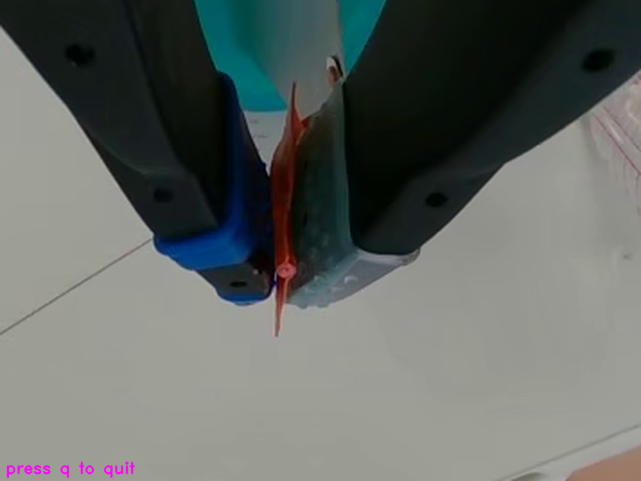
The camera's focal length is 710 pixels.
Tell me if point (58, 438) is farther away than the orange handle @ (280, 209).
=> yes
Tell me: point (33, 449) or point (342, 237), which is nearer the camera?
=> point (342, 237)
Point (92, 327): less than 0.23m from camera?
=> no
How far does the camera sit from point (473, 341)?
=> 0.373m
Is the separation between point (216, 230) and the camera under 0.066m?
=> no
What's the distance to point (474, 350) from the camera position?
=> 0.377m
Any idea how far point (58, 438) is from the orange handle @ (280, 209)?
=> 0.311m
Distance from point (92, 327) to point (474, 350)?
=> 0.197m
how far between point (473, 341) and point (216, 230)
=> 0.293m
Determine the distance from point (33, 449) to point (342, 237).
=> 0.339m
